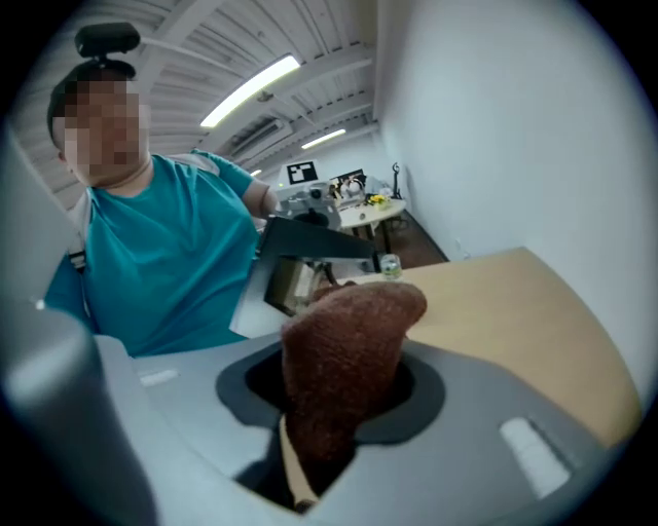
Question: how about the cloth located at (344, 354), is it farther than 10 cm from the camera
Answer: no

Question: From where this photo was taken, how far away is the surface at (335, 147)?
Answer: 436 cm

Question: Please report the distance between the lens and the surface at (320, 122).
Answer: 301 cm

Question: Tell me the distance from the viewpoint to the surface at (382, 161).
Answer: 423 cm

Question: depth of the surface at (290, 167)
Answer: 30 cm

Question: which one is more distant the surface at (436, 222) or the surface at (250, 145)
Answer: the surface at (250, 145)

